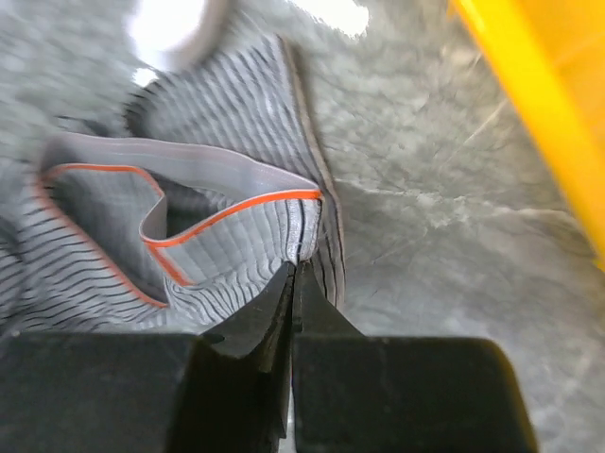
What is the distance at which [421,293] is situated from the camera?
20.2cm

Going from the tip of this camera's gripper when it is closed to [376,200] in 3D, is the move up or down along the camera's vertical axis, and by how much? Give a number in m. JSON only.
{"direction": "up", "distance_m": 0.031}

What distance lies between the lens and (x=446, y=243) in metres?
0.189

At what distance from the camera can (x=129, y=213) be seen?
0.208 m

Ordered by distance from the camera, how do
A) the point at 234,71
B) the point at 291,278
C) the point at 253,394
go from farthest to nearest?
the point at 234,71
the point at 291,278
the point at 253,394

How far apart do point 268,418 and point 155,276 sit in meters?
0.171

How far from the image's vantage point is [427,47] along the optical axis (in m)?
0.164

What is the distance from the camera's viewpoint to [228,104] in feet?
0.623

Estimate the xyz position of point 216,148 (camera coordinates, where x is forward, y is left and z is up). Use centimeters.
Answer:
(19.1, 4.8, 3.9)

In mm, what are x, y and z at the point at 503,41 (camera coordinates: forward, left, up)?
(105, -55, 52)

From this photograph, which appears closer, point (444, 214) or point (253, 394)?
point (253, 394)

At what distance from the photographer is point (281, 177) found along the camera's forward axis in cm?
17.0

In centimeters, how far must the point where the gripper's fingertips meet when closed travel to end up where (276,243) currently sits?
1.6

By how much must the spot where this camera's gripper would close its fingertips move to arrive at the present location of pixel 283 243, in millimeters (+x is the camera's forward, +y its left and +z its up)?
(6, 6, 10)

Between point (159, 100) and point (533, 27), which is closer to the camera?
point (533, 27)

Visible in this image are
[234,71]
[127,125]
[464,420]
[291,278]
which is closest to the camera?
[464,420]

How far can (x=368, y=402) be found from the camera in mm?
30

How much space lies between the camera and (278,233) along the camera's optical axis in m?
0.155

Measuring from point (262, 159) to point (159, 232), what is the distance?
0.065 m

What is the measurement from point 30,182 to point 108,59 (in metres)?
0.081

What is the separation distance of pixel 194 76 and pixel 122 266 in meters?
0.117

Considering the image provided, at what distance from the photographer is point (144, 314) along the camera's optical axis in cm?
22.3

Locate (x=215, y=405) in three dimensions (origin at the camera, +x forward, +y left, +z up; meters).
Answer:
(0.041, 0.010, -0.020)

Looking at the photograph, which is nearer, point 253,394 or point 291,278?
point 253,394

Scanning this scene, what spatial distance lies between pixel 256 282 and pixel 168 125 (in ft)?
0.329

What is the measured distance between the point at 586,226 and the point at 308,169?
0.118m

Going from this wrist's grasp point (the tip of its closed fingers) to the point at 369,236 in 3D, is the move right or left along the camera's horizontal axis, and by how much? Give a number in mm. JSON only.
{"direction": "right", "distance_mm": 37}
